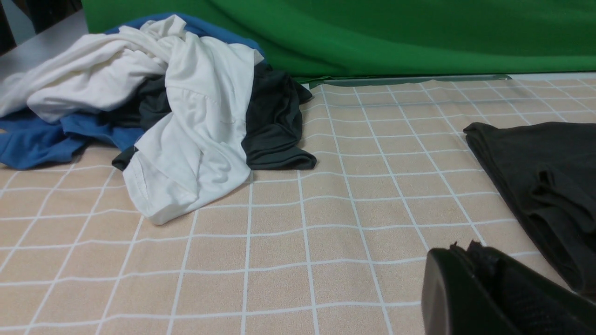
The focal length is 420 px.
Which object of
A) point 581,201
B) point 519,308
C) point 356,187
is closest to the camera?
point 519,308

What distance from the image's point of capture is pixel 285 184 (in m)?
0.409

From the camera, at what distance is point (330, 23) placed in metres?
0.604

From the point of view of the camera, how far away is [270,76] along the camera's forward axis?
0.512 metres

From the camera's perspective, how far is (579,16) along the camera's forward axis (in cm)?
59.8

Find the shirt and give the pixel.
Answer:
(545, 186)

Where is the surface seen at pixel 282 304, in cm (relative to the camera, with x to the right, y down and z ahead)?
(-1.2, 9.1, 29.2)

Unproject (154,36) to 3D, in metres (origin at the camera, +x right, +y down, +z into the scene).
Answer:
(-0.182, -0.171, 0.529)

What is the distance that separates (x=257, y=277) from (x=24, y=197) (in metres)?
0.248

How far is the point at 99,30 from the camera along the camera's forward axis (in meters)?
0.620

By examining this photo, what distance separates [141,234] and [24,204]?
12.9 cm

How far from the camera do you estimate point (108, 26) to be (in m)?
0.616

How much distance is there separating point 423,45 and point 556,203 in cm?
35.5

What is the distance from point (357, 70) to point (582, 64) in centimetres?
33.6

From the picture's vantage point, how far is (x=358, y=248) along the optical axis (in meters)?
0.333

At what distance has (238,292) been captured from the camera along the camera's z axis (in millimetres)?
300

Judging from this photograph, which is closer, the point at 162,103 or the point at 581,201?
the point at 581,201

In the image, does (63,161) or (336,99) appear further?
(336,99)
